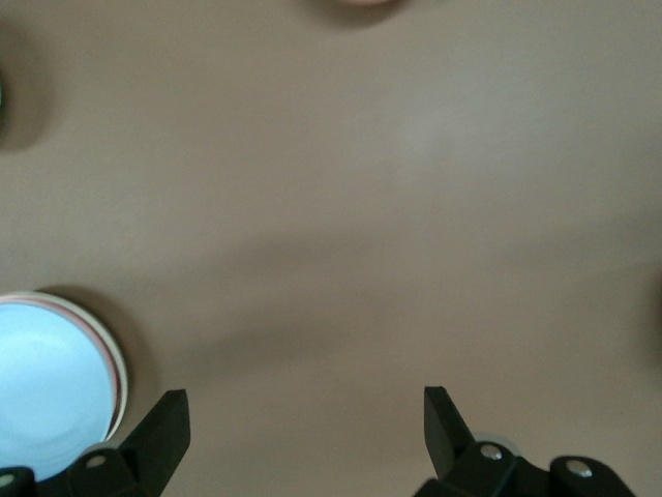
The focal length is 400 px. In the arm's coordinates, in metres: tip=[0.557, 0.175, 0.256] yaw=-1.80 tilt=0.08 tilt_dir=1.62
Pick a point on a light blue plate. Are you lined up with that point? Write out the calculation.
Light blue plate: at (56, 380)
Spot straight below the gripper: (340, 271)
Gap right in the picture ≈ -0.307 m
Gap up in the picture ≈ -0.114 m
Picture right, in the arm's axes = (cos(yaw), sin(yaw)) = (cos(-1.80), sin(-1.80)) = (-0.227, -0.974)
Picture up, in the arm's axes = (-sin(yaw), cos(yaw)) = (0.974, -0.227)
Move = gap right * picture right + gap up * picture up = -0.307 * (-0.227, -0.974) + (-0.114) * (0.974, -0.227) = (-0.041, 0.325) m
Goal = tip + move = (0.557, 0.175) + (-0.041, 0.325) = (0.516, 0.500) m
Distance to move = sqrt((-0.041)^2 + 0.325^2) = 0.328 m
Lined up (within 0.02 m)? 0.328 >= 0.02, so no
